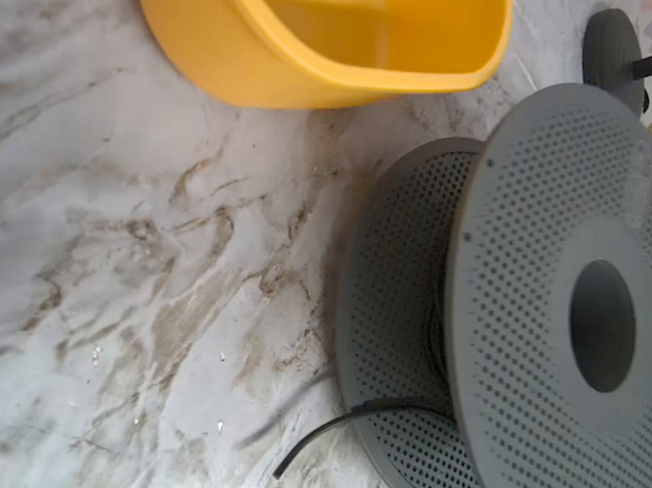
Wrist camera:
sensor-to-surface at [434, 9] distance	0.248 metres
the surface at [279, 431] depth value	0.204 metres
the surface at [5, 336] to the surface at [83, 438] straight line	0.041 metres
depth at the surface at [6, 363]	0.134 metres
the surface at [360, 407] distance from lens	0.227 metres
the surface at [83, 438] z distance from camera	0.147 metres
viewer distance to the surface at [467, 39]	0.233 metres
